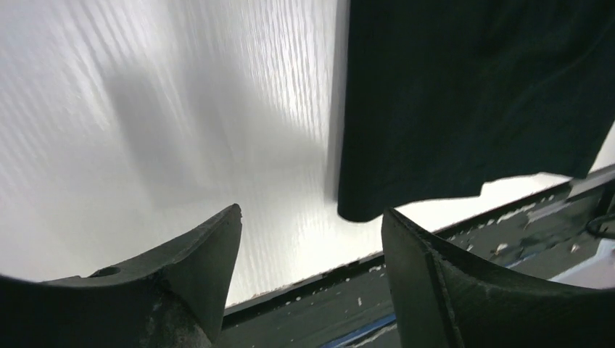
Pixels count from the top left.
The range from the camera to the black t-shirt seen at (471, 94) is 0.185 m.
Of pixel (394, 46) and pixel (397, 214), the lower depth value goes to pixel (397, 214).
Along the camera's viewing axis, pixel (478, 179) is 0.212 m out.
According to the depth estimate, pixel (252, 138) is 0.155 m from the camera.
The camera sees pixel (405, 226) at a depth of 0.114 m.
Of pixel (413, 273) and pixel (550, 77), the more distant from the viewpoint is pixel (550, 77).
